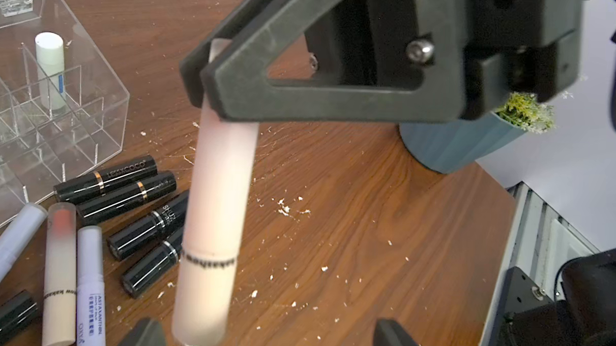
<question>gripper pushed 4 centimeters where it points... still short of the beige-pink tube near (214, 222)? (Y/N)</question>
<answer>N.</answer>
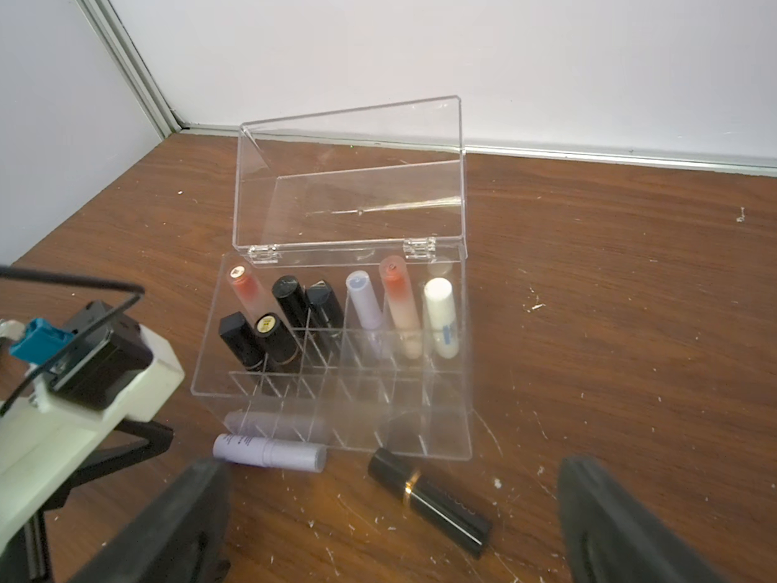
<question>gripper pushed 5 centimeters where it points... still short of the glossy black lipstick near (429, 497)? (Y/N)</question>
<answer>Y.</answer>
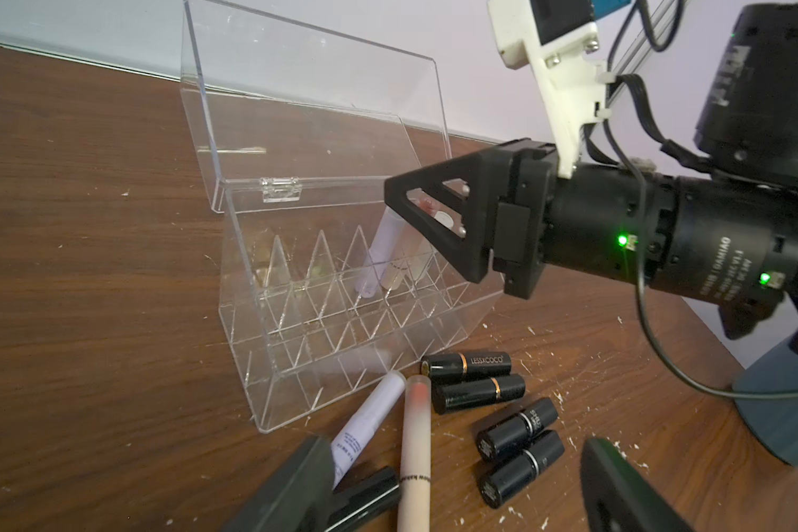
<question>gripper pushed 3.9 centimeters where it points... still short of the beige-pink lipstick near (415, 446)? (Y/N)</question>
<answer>Y.</answer>
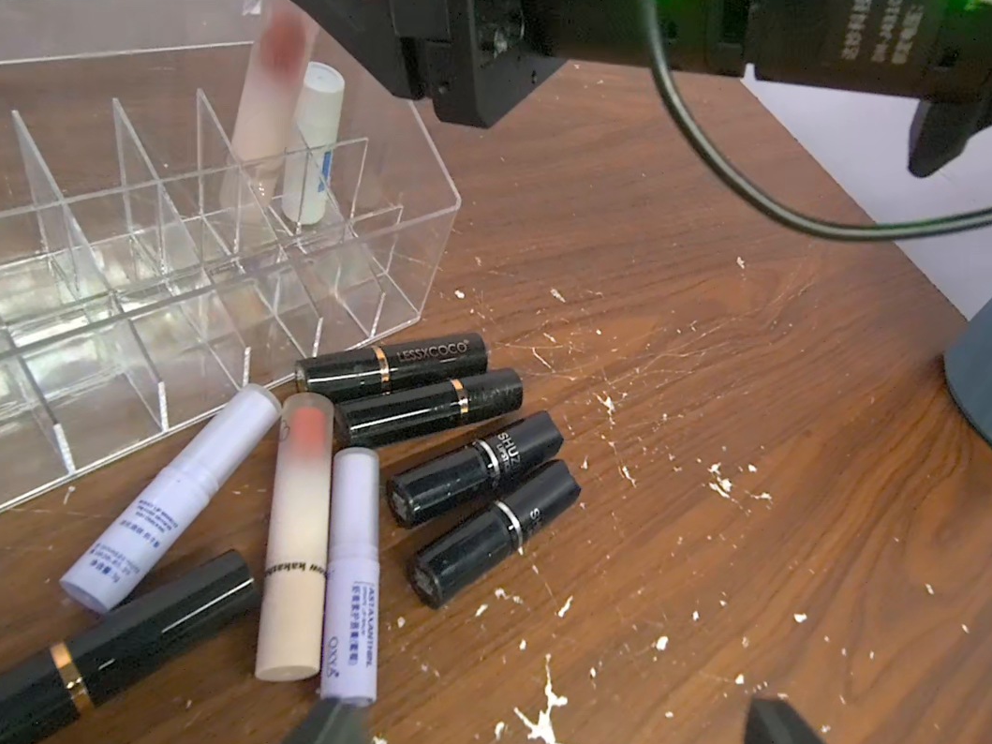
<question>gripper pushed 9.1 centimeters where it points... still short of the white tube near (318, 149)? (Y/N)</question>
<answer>Y.</answer>
